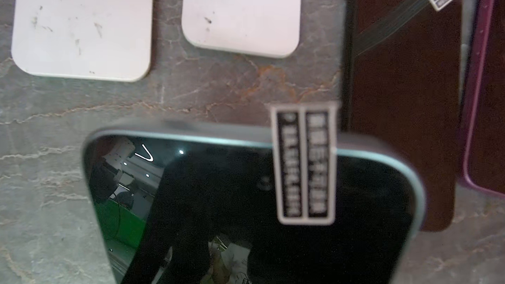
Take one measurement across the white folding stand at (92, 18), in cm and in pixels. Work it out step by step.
Real span: about 6.6 cm
Edge pixels: (14, 16), (151, 21)
Span in pixels = sqrt((151 - 14)^2 + (21 - 16)^2) = 137 px
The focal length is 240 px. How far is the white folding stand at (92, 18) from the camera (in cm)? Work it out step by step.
Depth = focal length * real span / span in pixels = 240 * 6.6 / 137 = 11.6 cm
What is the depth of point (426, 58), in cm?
14.5
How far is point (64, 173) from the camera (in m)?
0.12
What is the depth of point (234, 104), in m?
0.14
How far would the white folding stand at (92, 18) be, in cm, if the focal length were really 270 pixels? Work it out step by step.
Depth = focal length * real span / span in pixels = 270 * 6.6 / 137 = 13.0 cm
